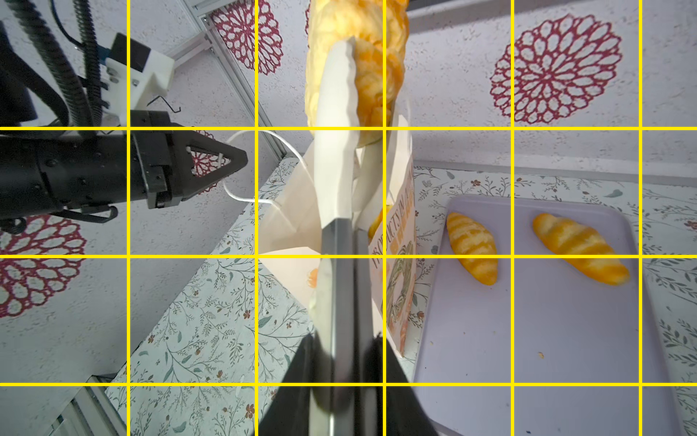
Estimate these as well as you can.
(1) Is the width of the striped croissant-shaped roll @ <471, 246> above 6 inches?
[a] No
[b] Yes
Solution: a
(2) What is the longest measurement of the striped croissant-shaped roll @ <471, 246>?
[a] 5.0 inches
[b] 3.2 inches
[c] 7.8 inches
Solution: a
